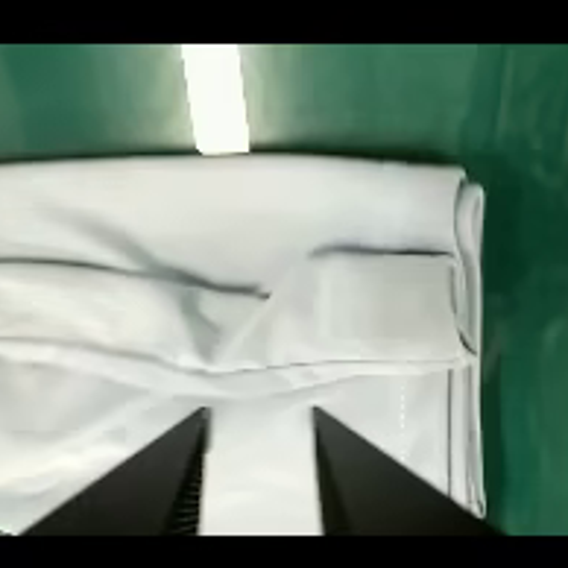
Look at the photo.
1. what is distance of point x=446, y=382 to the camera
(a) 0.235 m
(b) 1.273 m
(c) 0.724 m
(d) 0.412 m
a
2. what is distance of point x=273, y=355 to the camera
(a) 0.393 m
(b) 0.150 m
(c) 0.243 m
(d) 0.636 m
c
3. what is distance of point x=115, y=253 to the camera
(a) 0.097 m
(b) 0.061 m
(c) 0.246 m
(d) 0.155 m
c
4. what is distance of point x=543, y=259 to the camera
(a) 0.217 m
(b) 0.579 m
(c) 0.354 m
a
